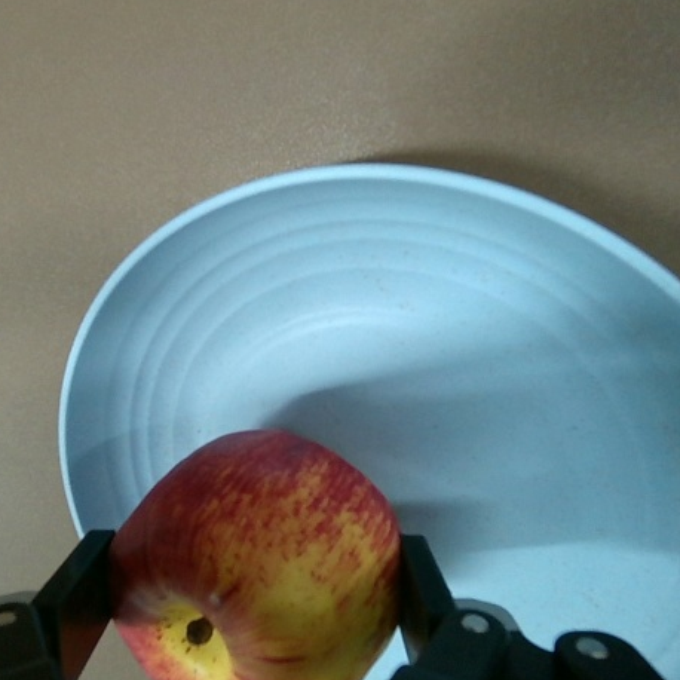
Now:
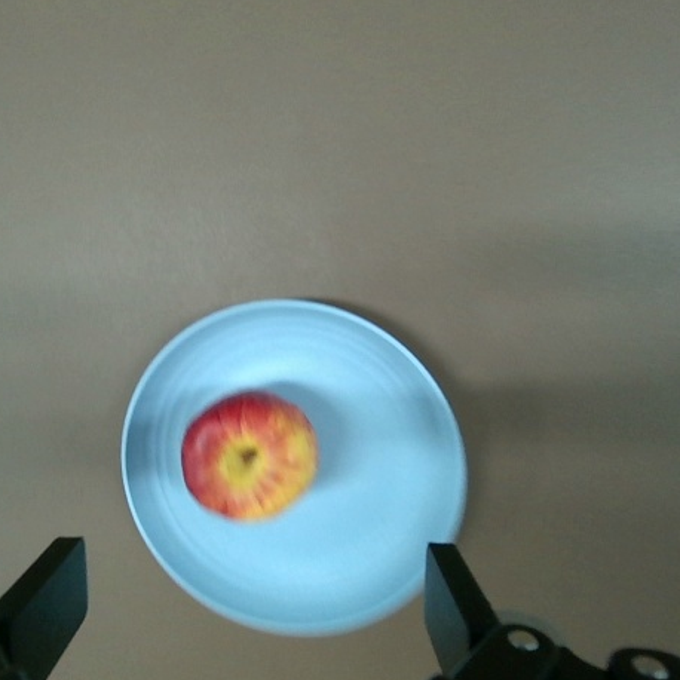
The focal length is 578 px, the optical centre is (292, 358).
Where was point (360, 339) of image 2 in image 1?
[466, 227]
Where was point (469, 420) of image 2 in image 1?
out of view
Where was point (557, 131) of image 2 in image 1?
out of view
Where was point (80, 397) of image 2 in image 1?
[26, 427]
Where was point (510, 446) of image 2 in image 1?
out of view
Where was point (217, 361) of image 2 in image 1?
[192, 336]
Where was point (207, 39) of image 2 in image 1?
out of view
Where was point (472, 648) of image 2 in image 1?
on the gripper
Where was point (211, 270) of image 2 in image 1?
[141, 161]
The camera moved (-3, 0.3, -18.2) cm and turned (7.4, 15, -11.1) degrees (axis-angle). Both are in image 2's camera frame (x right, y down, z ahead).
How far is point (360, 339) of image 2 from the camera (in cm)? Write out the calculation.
Match in image 1: (466, 227)
Lens distortion: small
Without the rotation = (466, 227) rotated by (-7.4, -15, 11.1) degrees = (322, 327)
Disparity in x = 322 - 360 = -38 px
Pixels from centre = 322 - 292 = 30 px
Depth = (focal length × move right - pixels from centre × move ahead) / disparity = (578 × (-3) - 30 × (-18.2)) / (-38) = (-1734 - (-546)) / (-38) = -1188 / (-38) = 31.3 cm
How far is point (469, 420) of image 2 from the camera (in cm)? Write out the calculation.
Match in image 1: out of view, so can't triangulate
Estimated depth ≈ 33.3 cm
